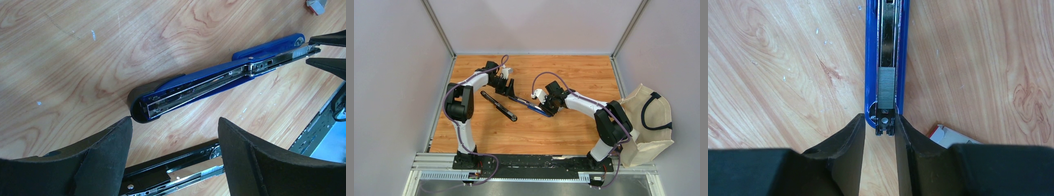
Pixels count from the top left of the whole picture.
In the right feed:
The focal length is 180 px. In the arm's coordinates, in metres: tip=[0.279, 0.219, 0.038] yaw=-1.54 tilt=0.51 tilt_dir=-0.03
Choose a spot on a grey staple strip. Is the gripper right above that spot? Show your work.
Grey staple strip: pixel (886, 87)
Where the gripper would land: (872, 117)
Error right in the picture ≈ 0.012 m
Error up in the picture ≈ 0.029 m
Picture right, in the arm's axes = (cos(yaw), sin(yaw)) = (cos(-1.54), sin(-1.54)) = (0.031, -1.000)
Picture up, in the arm's axes = (-sin(yaw), cos(yaw)) = (1.000, 0.031)
Move = error right · picture right + error up · picture up = 0.012 · (0.031, -1.000) + 0.029 · (1.000, 0.031) = (0.029, -0.011) m
Goal = tip + move = (0.279, 0.219) + (0.029, -0.011) = (0.308, 0.208) m
Length of the move = √(0.029² + (-0.011)²) = 0.031 m
Lined up (within 0.02 m)? 0.031 ≥ 0.02, so no
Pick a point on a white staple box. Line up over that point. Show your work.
White staple box: pixel (952, 136)
Where the gripper would land: (872, 117)
Error right in the picture ≈ 0.082 m
Error up in the picture ≈ -0.033 m
Picture right, in the arm's axes = (cos(yaw), sin(yaw)) = (cos(-1.54), sin(-1.54)) = (0.031, -1.000)
Picture up, in the arm's axes = (-sin(yaw), cos(yaw)) = (1.000, 0.031)
Move = error right · picture right + error up · picture up = 0.082 · (0.031, -1.000) + (-0.033) · (1.000, 0.031) = (-0.030, -0.083) m
Goal = tip + move = (0.279, 0.219) + (-0.030, -0.083) = (0.249, 0.136) m
Length of the move = √((-0.030)² + (-0.083)²) = 0.088 m
Already lined up (within 0.02 m)? 0.088 ≥ 0.02, so no
